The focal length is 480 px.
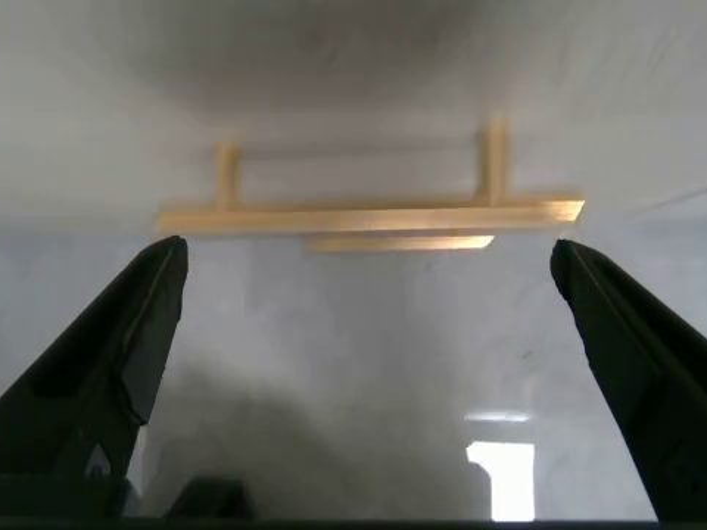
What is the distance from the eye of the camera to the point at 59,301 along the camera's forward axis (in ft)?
2.237

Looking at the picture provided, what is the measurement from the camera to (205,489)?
610mm

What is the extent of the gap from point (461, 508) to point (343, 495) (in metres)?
0.143

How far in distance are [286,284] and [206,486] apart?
0.284 metres

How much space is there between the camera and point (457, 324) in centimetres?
57.2

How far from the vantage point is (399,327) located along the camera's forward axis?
22.98 inches

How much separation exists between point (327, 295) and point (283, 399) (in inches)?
5.76

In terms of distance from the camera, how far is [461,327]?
572 millimetres

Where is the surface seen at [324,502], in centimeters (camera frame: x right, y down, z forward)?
(-3.7, 29.9, 60.2)

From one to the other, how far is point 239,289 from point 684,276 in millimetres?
520

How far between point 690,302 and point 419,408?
32.2cm

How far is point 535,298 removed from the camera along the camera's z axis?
0.559 metres

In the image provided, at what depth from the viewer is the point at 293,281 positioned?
0.609 metres

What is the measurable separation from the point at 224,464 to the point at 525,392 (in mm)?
390

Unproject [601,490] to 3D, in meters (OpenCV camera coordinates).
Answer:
(0.278, 0.254, 0.547)

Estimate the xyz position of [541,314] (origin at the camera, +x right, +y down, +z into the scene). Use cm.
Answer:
(21.3, 5.7, 55.7)

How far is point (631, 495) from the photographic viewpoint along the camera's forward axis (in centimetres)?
54.3

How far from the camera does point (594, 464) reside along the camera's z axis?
1.797 ft
